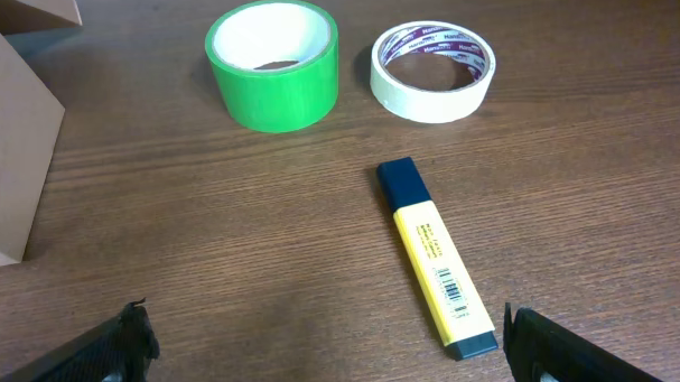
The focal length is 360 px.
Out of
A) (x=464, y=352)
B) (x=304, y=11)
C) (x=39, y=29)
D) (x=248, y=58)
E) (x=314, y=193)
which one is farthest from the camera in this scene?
(x=39, y=29)

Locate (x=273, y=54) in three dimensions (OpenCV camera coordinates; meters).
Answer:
(-0.055, -0.114, 0.302)

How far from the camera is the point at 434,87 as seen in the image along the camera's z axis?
11.36 inches

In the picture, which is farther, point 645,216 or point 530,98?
point 530,98

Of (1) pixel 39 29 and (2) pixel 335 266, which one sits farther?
(1) pixel 39 29

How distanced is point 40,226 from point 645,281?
35.7cm

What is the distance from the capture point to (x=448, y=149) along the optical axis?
253 mm

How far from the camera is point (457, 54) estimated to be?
0.30 meters

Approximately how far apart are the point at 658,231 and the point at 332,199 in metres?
0.19

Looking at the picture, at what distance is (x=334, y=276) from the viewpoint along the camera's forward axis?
20.3 cm

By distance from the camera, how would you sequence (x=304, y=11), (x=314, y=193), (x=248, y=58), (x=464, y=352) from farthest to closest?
(x=248, y=58)
(x=304, y=11)
(x=314, y=193)
(x=464, y=352)

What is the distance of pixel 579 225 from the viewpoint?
0.22 meters

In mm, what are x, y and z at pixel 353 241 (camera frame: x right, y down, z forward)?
(8, 30, 215)

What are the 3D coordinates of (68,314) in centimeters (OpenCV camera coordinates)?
(-14.7, 6.7, 19.2)

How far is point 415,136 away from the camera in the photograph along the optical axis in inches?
10.26

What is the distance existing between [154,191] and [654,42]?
423 millimetres

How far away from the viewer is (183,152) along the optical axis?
254 millimetres

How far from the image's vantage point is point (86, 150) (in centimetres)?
25.7

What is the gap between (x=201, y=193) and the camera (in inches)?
9.26

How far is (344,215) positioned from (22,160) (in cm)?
20.0

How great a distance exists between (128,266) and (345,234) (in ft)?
0.42

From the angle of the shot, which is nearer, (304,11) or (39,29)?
(304,11)

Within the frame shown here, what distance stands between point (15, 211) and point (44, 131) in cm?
6.0
